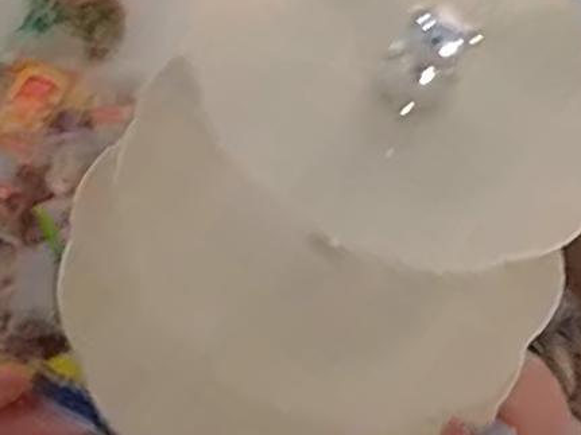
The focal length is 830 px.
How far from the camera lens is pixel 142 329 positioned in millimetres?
395

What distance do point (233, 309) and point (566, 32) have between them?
19.7 cm

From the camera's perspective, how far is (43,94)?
665mm

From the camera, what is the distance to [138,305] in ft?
1.29

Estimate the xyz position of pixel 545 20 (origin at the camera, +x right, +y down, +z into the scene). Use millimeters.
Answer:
(92, -71, 294)

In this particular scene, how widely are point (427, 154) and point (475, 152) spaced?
0.057ft

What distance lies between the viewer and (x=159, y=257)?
391 mm

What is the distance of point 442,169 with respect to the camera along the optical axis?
299 millimetres

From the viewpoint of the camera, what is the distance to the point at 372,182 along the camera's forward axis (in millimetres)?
310

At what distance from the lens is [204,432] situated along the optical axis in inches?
15.73

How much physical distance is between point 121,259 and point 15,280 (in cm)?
20.3

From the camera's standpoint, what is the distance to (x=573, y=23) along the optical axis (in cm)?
29.1

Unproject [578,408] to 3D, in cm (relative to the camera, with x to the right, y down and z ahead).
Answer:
(34.7, 22.9, 100.5)

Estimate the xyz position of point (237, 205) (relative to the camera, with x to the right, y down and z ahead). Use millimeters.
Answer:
(-24, -6, 387)

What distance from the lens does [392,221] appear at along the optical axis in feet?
1.00

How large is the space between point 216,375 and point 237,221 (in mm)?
74
